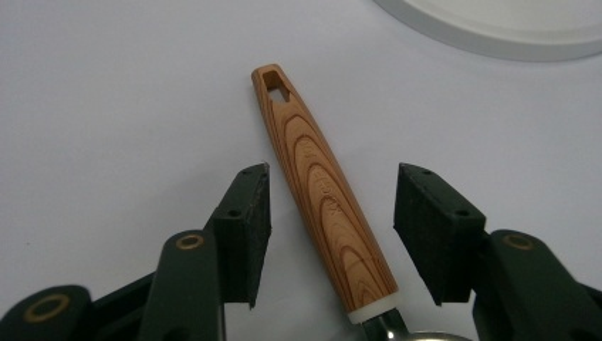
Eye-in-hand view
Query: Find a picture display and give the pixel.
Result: I can't find the picture display in this picture.
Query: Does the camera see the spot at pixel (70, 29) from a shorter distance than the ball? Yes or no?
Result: I don't see the ball anywhere in the frame.
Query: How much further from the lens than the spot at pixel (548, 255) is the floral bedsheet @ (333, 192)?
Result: I don't see the floral bedsheet anywhere in the frame.
